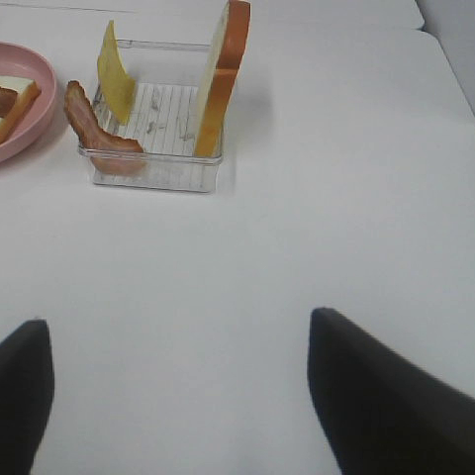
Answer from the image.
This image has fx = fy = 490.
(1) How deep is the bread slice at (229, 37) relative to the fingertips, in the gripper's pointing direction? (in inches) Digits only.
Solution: 13.2
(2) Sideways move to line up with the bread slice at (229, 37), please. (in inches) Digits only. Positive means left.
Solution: -2.1
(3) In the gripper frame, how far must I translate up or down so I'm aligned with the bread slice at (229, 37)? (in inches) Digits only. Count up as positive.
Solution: 2.6
